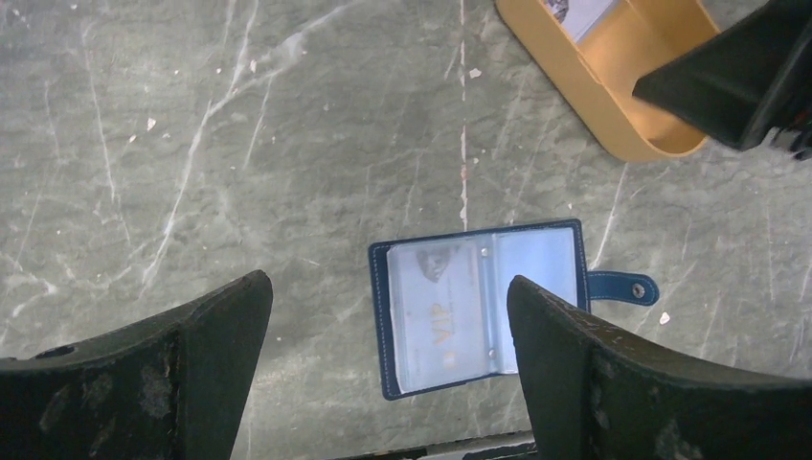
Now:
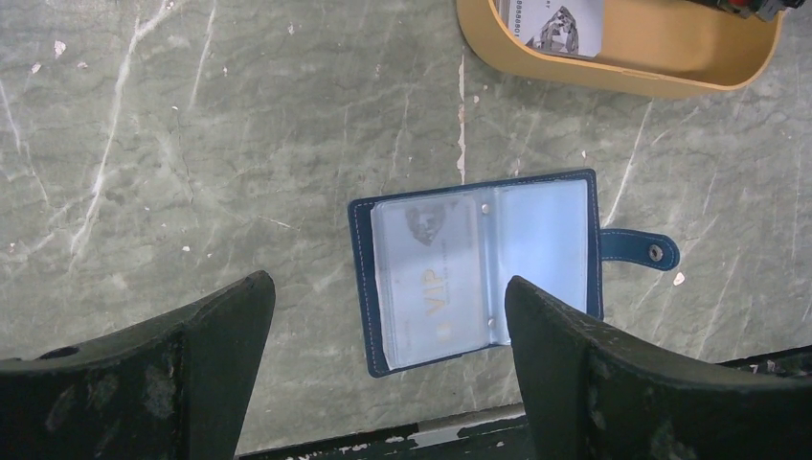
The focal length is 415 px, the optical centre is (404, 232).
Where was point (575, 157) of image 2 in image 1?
[563, 209]
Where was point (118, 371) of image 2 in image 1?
on the gripper
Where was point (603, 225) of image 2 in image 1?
[590, 268]
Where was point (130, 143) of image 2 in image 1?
[196, 195]
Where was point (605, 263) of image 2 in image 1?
[594, 301]
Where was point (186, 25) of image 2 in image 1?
[246, 105]
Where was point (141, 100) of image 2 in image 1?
[207, 161]
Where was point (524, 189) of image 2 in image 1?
[517, 235]
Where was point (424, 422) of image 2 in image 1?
[432, 445]
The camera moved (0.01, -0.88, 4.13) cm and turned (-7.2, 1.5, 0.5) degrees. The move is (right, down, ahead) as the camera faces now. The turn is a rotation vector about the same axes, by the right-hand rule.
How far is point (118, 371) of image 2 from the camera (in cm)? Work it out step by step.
Same point in image 1: it moves with the camera, so can't triangulate
Estimated depth: about 6.8 cm
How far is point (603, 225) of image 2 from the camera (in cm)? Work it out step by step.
Same point in image 1: (590, 268)
Lens distortion: small
Without the rotation = (590, 268) rotated by (7.2, -1.5, -0.5) degrees = (577, 214)
Shift in x = 577 - 603 = -26 px
Pixels from centre = 577 - 404 = 173 px
Depth = (focal length * move right - pixels from centre * move ahead) / shift = (415 * 0.01 - 173 * 4.13) / (-26) = (4.15 - 714.49) / (-26) = -710.34 / (-26) = 27.3 cm
